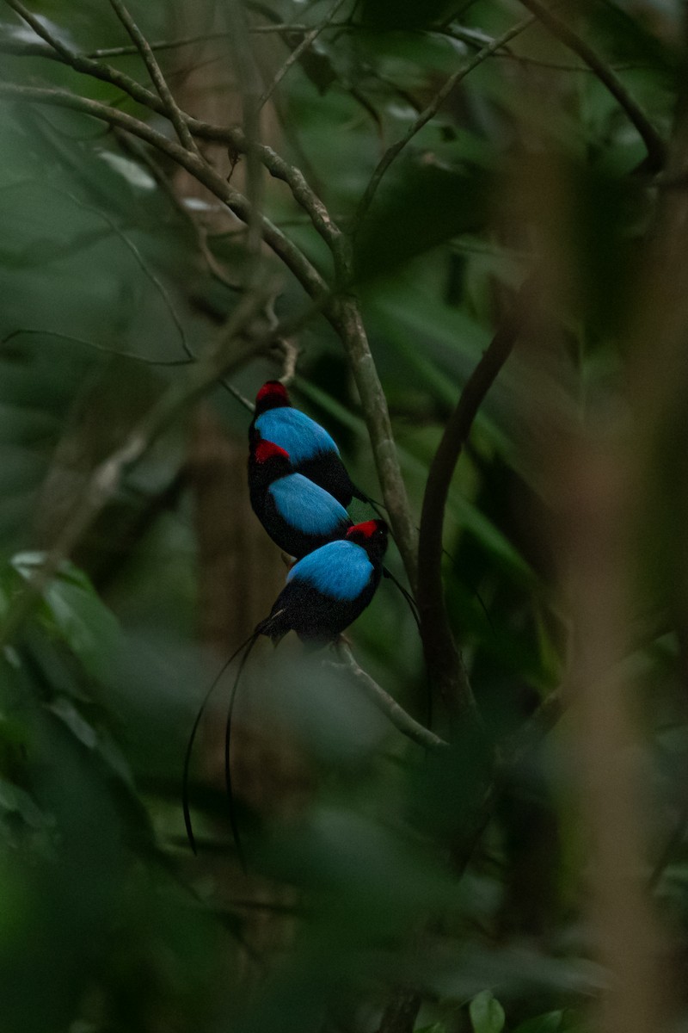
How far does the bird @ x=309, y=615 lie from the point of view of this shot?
About 85.4 cm.
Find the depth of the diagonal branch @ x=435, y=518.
About 97.5 cm.
